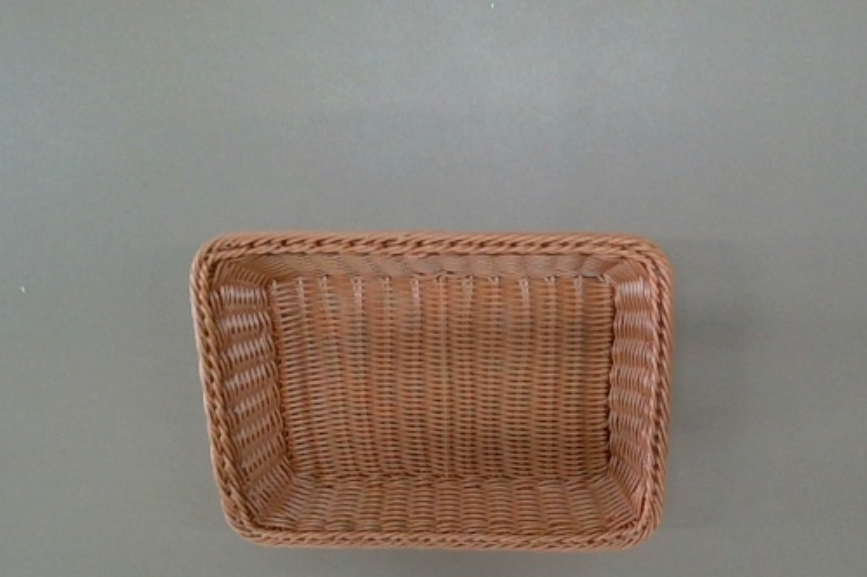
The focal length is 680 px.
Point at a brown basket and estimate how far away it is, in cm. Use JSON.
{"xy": [445, 390], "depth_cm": 55.4}
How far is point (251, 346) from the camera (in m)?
0.521
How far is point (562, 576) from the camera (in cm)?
59.7
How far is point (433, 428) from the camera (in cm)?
56.2
